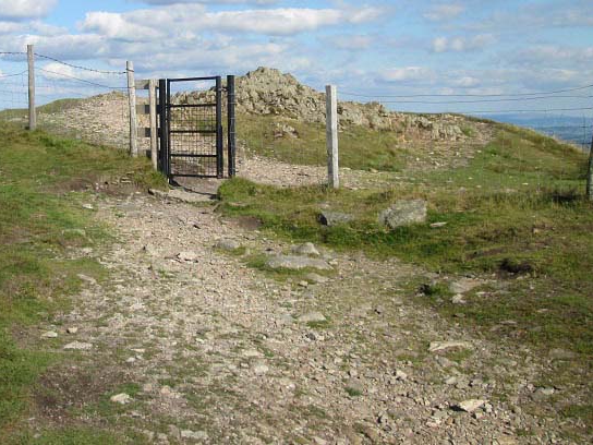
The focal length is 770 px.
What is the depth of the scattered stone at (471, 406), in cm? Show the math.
Endpoints: (451, 407), (487, 402)
Actual span ≈ 25.4 cm
Span in the image = sqrt((487 - 451)^2 + (407 - 402)^2) = 36 px
Distance from the camera = focal length * actual span / span in the image = 770 * 25.4 / 36 = 543.3 cm
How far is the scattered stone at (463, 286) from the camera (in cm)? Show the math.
Endpoints: (448, 288), (482, 282)
Actual span ≈ 35.9 cm
Span in the image = sqrt((482 - 448)^2 + (288 - 282)^2) = 35 px
Distance from the camera = focal length * actual span / span in the image = 770 * 35.9 / 35 = 789.8 cm
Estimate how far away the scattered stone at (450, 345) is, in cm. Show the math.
Endpoints: (428, 347), (471, 344)
Actual span ≈ 37.4 cm
Span in the image = sqrt((471 - 428)^2 + (347 - 344)^2) = 43 px
Distance from the camera = focal length * actual span / span in the image = 770 * 37.4 / 43 = 669.7 cm
